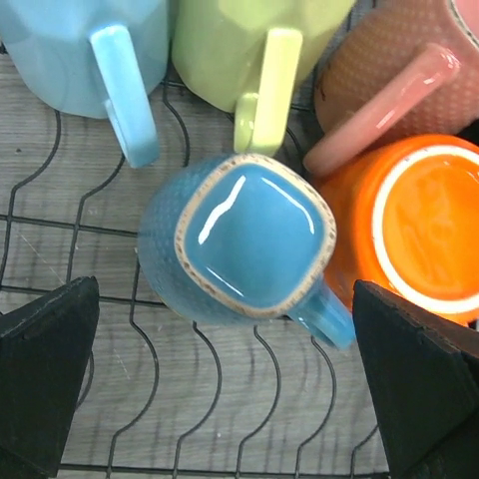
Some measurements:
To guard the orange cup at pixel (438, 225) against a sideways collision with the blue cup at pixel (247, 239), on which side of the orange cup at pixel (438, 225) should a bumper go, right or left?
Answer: left
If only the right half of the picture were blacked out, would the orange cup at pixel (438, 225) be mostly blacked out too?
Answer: yes
